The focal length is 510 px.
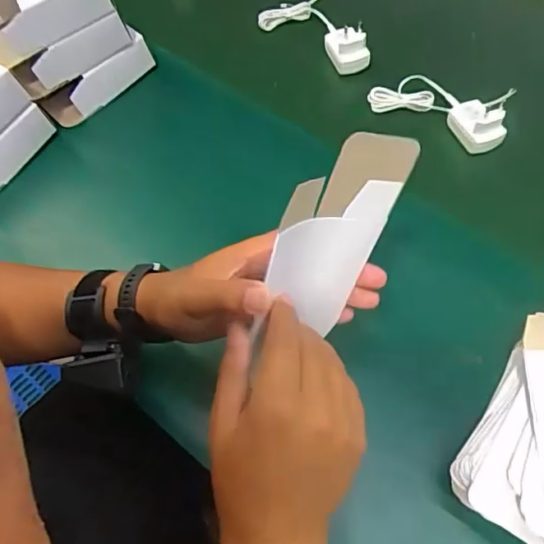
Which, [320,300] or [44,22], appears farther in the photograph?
[44,22]

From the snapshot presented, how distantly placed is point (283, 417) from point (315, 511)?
5.3 cm

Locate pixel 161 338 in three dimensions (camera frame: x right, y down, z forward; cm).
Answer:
(-8.7, 5.2, 40.1)

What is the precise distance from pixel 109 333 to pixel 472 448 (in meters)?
0.291

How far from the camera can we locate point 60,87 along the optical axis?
61.2 centimetres

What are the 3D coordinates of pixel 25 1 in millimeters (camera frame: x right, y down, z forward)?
(-265, -292, 550)

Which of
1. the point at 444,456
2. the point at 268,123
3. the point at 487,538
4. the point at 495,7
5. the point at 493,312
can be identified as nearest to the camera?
the point at 487,538

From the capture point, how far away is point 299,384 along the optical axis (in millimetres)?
283

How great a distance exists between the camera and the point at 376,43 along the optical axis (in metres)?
0.821

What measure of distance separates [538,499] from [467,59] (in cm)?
67.7

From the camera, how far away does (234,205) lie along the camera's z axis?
661 mm

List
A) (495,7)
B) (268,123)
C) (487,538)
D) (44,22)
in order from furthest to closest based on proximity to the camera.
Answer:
(495,7)
(268,123)
(44,22)
(487,538)

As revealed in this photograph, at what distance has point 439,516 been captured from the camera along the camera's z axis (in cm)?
41.1

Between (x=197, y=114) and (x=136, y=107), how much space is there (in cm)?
7.7

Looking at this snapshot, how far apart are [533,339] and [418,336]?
0.389 feet

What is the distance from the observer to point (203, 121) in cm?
66.0

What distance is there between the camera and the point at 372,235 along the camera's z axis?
35.2 centimetres

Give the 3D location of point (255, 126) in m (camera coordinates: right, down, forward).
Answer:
(-0.022, -0.186, 0.656)

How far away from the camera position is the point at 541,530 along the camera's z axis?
1.086 ft

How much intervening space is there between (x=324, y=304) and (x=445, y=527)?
8.00 inches

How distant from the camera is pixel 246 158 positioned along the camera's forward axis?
2.154ft

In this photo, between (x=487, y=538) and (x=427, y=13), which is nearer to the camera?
(x=487, y=538)

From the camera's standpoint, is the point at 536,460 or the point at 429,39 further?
the point at 429,39
